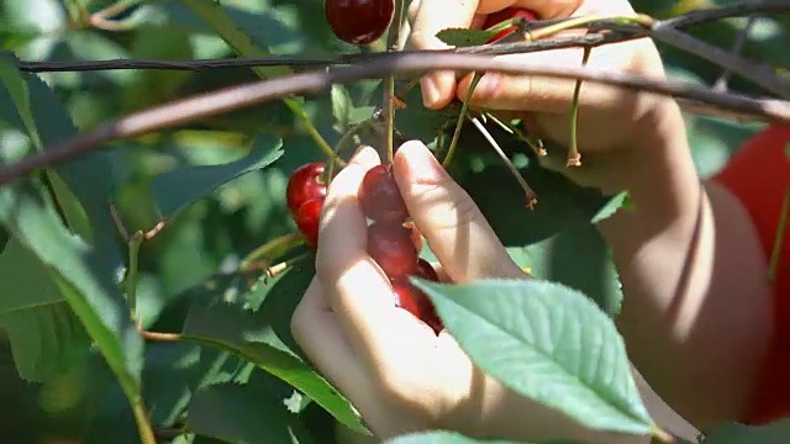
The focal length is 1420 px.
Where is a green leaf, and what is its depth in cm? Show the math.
Location: (547, 348)
Opposite edges: (416, 281), (653, 424)
Span in pixels = sqrt((653 - 416)^2 + (424 - 281)^2) = 277 px
Real span ≈ 7.0 cm
Distance = focal length * real span / span in pixels = 1420 * 7.0 / 277 = 35.9 cm
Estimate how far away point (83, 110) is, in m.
0.642
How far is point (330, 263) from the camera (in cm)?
50.1
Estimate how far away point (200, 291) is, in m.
0.619
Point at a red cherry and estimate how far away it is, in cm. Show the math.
Location: (382, 196)
Opposite edges: (372, 168), (391, 221)
Span in pixels = sqrt((391 - 372)^2 + (221 - 168)^2) = 56 px
Real span ≈ 2.1 cm
Distance = focal length * real span / span in pixels = 1420 * 2.1 / 56 = 53.2 cm
